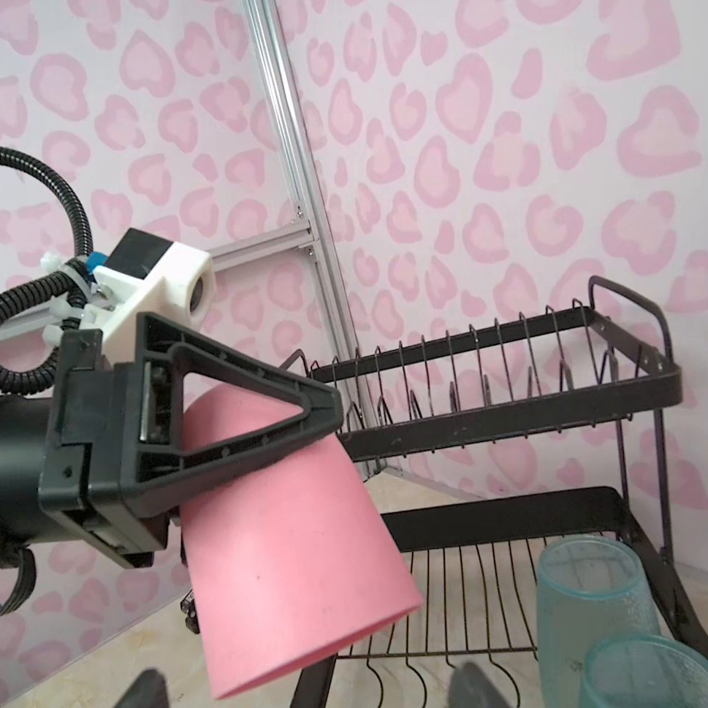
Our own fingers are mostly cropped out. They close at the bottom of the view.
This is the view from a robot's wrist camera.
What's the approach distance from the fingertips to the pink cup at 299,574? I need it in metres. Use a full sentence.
Moving straight along its axis, the tool tip reaches the level of the pink cup at 299,574 after 0.057 m.
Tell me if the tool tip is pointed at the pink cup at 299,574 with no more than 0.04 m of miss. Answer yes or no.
yes
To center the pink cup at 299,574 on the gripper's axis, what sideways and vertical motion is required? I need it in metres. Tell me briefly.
Shift 0.001 m to the right and 0.026 m down.
